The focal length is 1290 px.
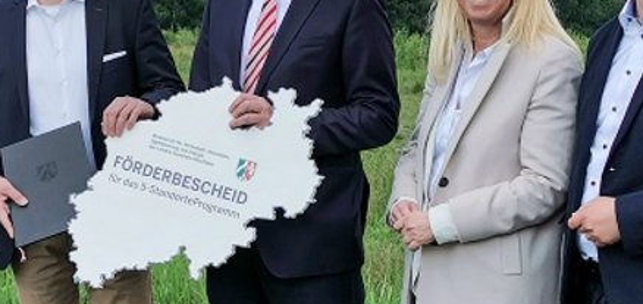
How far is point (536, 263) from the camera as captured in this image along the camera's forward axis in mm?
3553

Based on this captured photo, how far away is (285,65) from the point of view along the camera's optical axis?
396 cm

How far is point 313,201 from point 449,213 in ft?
1.66

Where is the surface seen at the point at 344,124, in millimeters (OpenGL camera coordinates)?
(66, 83, -3852)

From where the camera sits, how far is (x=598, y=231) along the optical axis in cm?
325

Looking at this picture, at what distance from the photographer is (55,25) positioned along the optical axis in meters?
4.33

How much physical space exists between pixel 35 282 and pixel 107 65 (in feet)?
2.56

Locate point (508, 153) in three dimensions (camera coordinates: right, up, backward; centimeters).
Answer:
(51, 0, -360)

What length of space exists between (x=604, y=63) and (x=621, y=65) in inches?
2.3

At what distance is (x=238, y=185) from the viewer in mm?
3874

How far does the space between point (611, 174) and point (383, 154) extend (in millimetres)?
14362

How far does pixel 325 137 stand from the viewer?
3831 mm

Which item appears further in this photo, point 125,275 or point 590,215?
point 125,275

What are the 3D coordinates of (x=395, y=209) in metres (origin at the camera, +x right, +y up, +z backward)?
(0.21, -0.17, -3.76)

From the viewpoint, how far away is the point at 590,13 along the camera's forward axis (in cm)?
4451

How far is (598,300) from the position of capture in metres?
3.44

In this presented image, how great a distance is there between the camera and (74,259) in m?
3.96

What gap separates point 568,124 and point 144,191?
1298mm

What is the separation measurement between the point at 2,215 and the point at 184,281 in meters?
4.26

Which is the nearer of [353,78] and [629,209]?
[629,209]
